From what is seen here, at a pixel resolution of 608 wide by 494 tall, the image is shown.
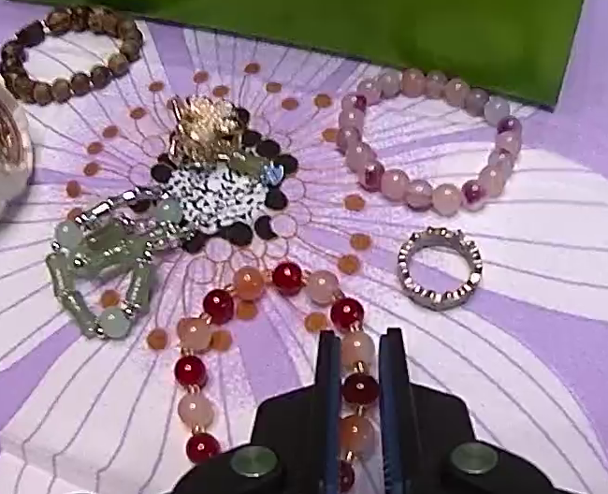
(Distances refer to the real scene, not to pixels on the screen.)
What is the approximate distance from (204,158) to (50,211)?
0.053 m

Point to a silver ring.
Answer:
(440, 268)

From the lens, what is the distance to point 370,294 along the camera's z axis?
0.145 m

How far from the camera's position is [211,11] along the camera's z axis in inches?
8.03

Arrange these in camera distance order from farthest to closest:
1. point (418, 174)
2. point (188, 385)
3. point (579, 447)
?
point (418, 174) > point (188, 385) > point (579, 447)

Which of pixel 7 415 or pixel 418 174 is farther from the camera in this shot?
pixel 418 174

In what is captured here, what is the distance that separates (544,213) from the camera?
152 mm

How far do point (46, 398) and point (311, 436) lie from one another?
0.288 ft

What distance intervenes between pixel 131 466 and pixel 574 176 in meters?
0.146

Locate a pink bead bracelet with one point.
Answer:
[428, 146]

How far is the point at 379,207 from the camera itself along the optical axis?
16.0cm

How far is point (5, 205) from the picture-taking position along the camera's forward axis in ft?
0.557

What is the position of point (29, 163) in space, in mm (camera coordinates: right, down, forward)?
(-93, -26, 178)

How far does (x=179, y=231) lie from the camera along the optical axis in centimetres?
16.0

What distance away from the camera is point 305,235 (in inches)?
6.18

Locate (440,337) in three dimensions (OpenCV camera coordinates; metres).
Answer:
(0.033, 0.022, 0.136)

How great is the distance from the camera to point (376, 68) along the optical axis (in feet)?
0.630

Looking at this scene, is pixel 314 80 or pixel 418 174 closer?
pixel 418 174

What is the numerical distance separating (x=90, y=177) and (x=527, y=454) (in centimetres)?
15.0
